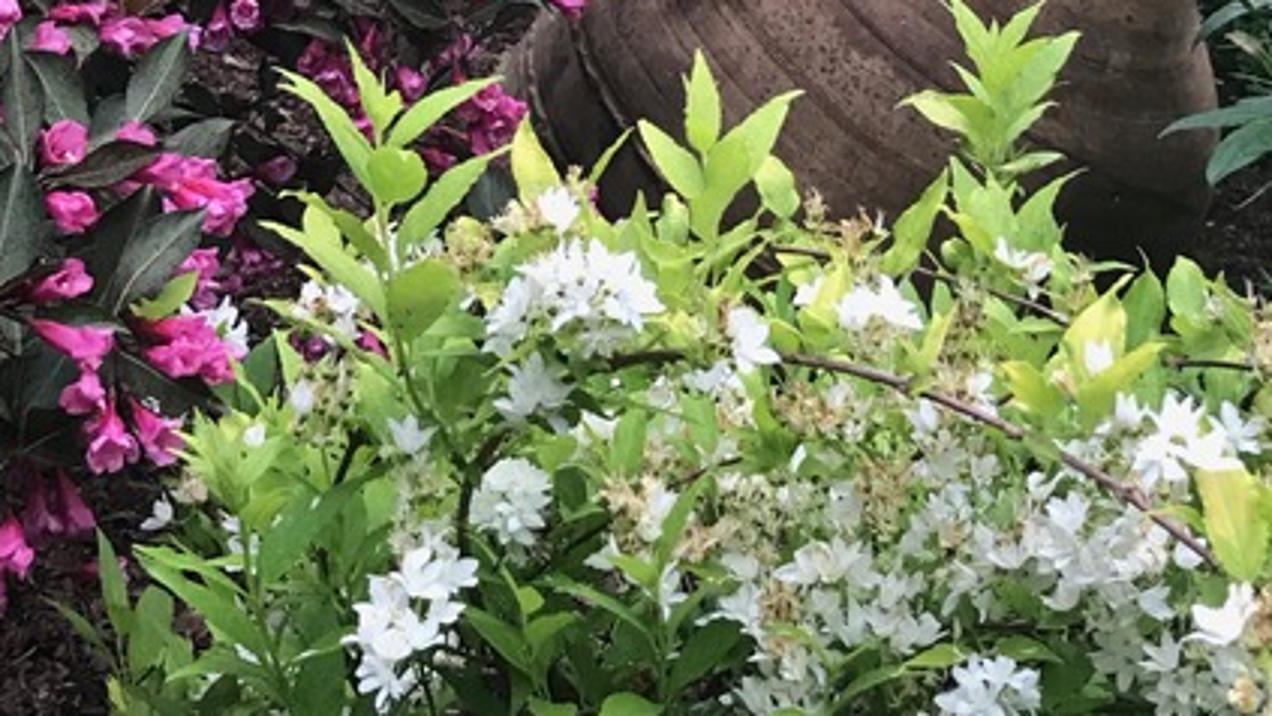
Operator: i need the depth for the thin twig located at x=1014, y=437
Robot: About 1141 mm.
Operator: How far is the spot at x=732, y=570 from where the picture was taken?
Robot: About 1161 mm.
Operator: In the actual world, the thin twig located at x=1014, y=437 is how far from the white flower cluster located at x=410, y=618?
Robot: About 229 mm.
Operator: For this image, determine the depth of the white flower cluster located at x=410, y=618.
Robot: About 1130 mm.
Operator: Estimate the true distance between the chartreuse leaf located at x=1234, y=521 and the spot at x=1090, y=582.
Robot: About 90 mm.
